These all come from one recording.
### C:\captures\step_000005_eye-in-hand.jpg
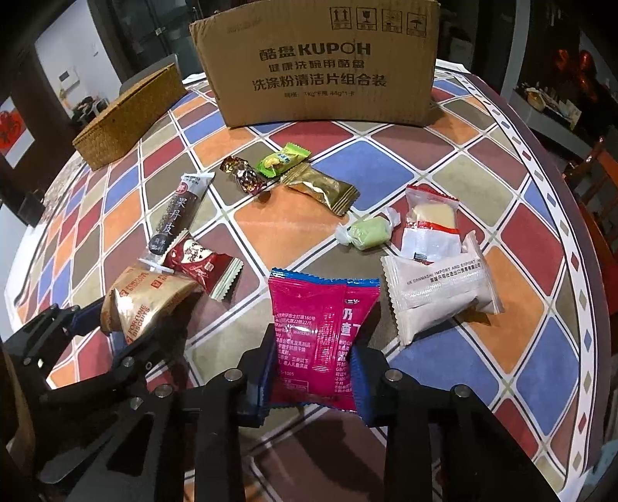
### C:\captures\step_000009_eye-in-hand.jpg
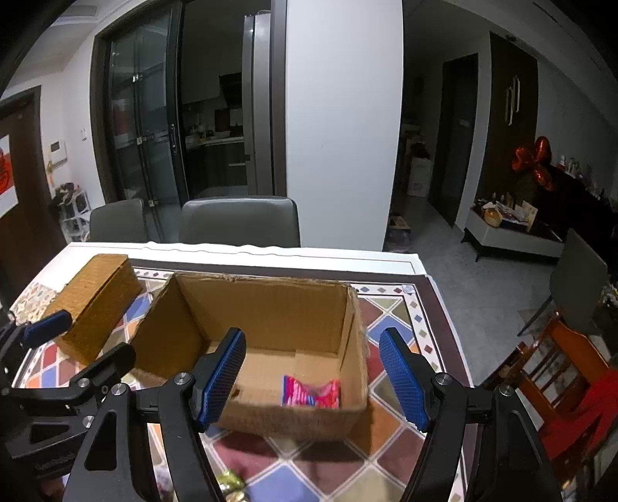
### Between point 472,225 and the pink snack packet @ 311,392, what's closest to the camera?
pink snack packet @ 311,392

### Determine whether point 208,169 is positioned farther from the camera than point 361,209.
Yes.

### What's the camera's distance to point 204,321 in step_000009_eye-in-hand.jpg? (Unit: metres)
0.320

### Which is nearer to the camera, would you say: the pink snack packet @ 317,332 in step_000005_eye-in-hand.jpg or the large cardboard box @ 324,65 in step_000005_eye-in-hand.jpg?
pink snack packet

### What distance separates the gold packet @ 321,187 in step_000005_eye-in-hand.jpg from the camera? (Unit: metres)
0.165

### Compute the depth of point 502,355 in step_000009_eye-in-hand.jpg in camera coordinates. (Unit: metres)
1.052

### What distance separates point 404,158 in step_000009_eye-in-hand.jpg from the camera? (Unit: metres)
3.034

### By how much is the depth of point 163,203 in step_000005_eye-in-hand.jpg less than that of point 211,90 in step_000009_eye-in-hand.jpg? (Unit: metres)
2.266

